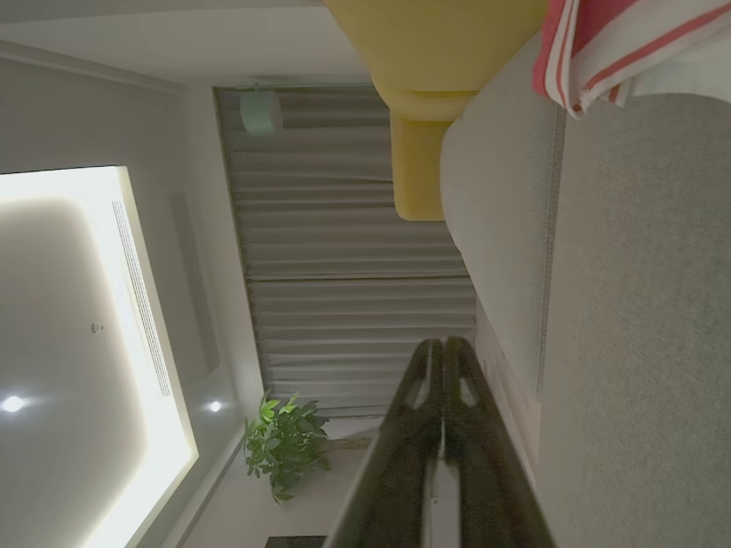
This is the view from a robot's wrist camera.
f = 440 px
Find the depth of the green potted plant at (284, 442). Round it. Spell it out. Three hundred forty-two centimetres
Can you tell me whether the point at (96, 379) or the point at (652, 111) is closer to the camera? The point at (652, 111)
Is the point at (67, 379) further away from the camera than the point at (545, 139)? Yes or no? Yes
From the camera's point of view, is the point at (644, 124) or the point at (437, 388) farther away? The point at (644, 124)
What depth would a depth sensor at the camera report for the point at (607, 545)? Round it. Spell it out. Twenty-four centimetres
